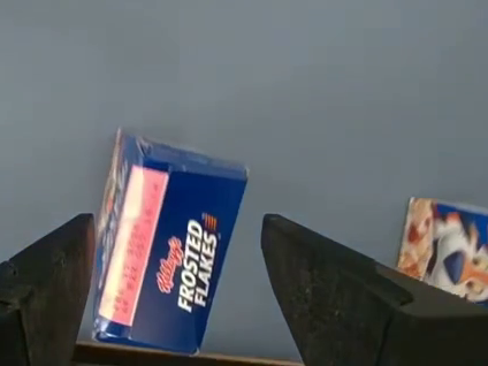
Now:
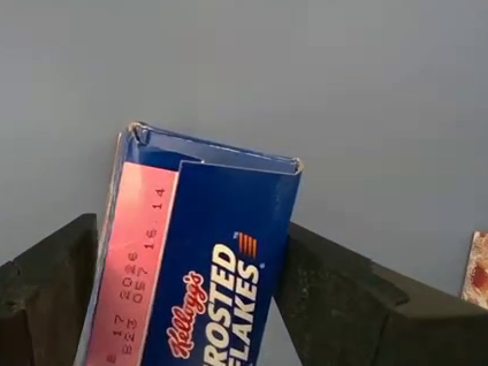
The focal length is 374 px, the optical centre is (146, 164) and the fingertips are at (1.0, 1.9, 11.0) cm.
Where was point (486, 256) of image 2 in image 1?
[417, 216]
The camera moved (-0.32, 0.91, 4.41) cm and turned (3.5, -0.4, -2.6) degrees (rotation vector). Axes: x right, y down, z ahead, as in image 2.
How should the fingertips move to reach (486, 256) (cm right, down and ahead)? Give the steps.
In image 1: (417, 216)
Lens distortion: small
Without the rotation = (417, 216) rotated by (-3.5, 0.4, 2.6) degrees = (421, 252)
Shift in x = 421 - 486 = -65 px
Pixels from centre = 421 - 146 = 275 px
Depth = (focal length * move right - pixels from centre * move ahead) / shift = (374 * (-0.32) - 275 * 4.41) / (-65) = (-119.68 - 1212.75) / (-65) = -1332.43 / (-65) = 20.5 cm
Right of the camera ~ 18.9 cm
Down from the camera ~ 5.1 cm
From the fingertips = (right, down, depth) - fingertips = (18.9, 5.1, 20.5) - (1.0, 1.9, 11.0) = (17.9, 3.2, 9.5) cm
Would closing now pinch that exact spot? no
